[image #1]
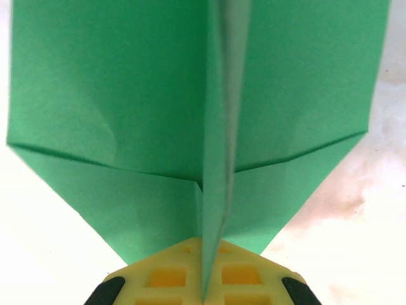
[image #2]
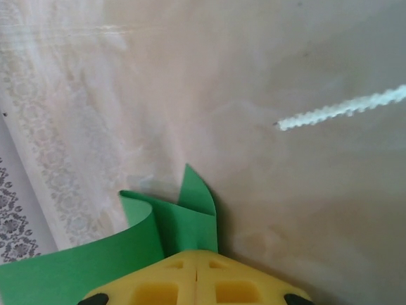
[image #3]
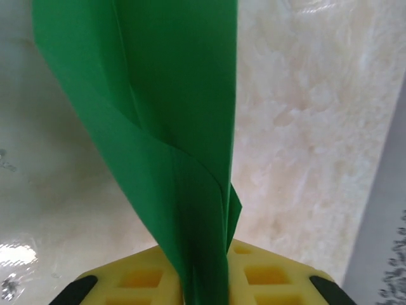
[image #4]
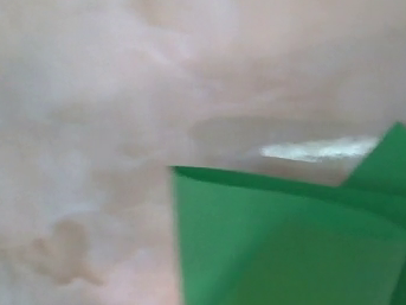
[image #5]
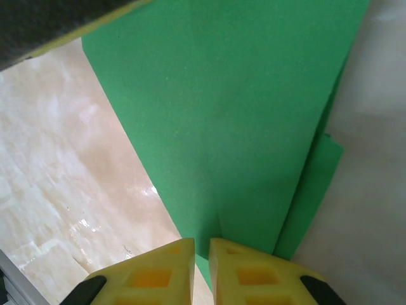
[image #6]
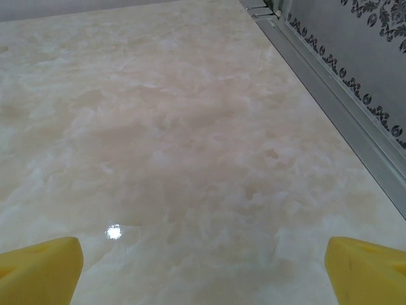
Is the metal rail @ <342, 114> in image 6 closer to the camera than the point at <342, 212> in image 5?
No
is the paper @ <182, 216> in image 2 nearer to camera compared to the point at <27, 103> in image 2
Yes
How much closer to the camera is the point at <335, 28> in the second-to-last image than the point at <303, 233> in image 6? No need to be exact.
0.15 meters
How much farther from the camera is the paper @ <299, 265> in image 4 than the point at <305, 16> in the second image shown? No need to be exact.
0.03 meters
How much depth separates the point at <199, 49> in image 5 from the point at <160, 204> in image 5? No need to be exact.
0.03 meters
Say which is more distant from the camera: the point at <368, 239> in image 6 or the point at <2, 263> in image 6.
The point at <368, 239> in image 6
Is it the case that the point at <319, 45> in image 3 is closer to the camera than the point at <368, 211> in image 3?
Yes
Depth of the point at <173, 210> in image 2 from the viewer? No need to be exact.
0.10 meters
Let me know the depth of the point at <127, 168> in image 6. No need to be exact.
0.23 meters
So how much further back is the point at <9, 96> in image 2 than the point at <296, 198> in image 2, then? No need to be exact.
0.33 meters
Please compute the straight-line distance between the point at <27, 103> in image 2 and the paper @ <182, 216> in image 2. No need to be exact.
0.28 meters
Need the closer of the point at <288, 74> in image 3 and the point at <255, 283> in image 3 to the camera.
The point at <255, 283> in image 3
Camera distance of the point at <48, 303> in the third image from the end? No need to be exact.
0.20 meters
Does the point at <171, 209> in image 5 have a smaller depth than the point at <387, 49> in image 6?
Yes
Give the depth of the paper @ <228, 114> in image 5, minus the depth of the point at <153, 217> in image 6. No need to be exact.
-0.13 meters
